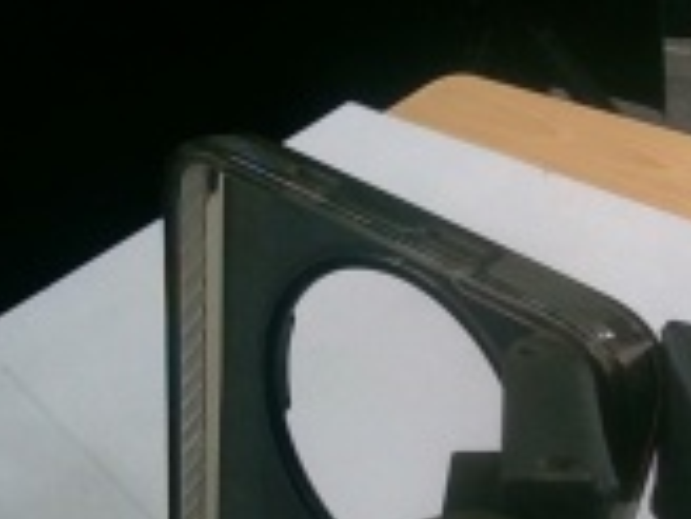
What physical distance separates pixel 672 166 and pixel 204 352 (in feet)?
1.537

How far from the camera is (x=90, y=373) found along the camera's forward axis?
20.87 inches

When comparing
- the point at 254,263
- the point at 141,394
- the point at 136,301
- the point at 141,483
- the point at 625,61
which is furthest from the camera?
the point at 625,61

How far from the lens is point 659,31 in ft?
4.743

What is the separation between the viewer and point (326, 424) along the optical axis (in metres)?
0.438

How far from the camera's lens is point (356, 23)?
139.2 centimetres

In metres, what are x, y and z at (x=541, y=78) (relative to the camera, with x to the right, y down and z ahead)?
(0.355, -0.328, 1.659)

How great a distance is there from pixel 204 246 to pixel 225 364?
2.1 cm

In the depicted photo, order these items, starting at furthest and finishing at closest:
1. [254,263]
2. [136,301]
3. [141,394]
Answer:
[136,301]
[141,394]
[254,263]

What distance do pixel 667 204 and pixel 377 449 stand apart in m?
0.243

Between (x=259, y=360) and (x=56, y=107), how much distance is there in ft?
3.218

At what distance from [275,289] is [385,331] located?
0.340 metres

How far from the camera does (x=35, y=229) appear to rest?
1085 mm

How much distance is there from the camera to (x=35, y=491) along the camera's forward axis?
1.534 feet

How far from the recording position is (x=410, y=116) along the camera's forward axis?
716mm

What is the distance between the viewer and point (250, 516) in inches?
6.56

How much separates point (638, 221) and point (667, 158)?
97mm

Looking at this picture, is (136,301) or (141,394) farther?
(136,301)

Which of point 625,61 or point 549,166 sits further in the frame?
point 625,61

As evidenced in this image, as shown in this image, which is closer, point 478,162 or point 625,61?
point 478,162

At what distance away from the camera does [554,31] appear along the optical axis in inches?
63.19

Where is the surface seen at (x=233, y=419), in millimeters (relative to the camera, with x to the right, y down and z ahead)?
(-18, 28, 162)

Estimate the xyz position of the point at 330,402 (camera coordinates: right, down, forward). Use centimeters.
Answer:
(-0.6, 6.9, 44.8)
